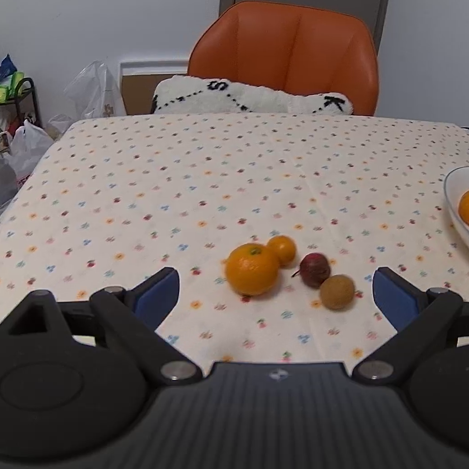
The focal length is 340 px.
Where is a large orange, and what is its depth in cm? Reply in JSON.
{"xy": [252, 264], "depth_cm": 22.7}
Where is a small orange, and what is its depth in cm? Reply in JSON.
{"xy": [281, 245], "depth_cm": 26.2}
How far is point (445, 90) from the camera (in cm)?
123.8
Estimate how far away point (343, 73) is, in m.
0.757
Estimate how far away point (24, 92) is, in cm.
128.1
